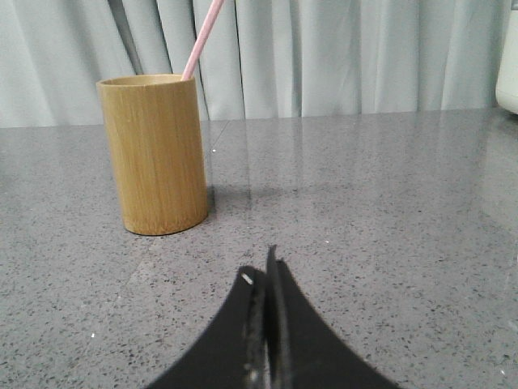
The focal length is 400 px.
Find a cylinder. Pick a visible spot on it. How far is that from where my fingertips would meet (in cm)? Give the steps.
Where the fingertips would meet: at (266, 294), depth ≈ 11.7 cm
Cylinder: at (155, 152), depth ≈ 32.7 cm
Forward = object depth − fingertip depth = 32.7 − 11.7 = 21.0 cm
Right of the fingertips ≈ -8.5 cm
Down from the fingertips ≈ -5.8 cm
Distance = √(forward² + right² + down²) = √(21.0² + (-8.5)² + (-5.8)²) = 23.4 cm
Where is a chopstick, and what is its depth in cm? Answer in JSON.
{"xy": [203, 40], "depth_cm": 32.9}
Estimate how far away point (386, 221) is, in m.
0.352
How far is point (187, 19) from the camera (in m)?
0.720
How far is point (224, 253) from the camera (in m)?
0.320
